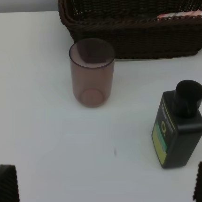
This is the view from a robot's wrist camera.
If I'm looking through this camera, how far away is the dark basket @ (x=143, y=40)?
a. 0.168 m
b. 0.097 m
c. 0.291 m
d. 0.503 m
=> d
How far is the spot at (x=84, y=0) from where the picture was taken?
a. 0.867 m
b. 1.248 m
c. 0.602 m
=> c
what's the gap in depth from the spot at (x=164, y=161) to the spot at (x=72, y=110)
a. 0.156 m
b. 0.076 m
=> b
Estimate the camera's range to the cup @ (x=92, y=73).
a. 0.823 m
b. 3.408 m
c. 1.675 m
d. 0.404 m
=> d
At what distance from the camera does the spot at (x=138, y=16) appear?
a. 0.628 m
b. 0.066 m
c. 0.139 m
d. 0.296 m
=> a
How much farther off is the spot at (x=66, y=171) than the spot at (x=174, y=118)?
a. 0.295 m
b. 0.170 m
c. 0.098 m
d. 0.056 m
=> d
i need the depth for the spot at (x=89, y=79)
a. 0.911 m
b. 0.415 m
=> b
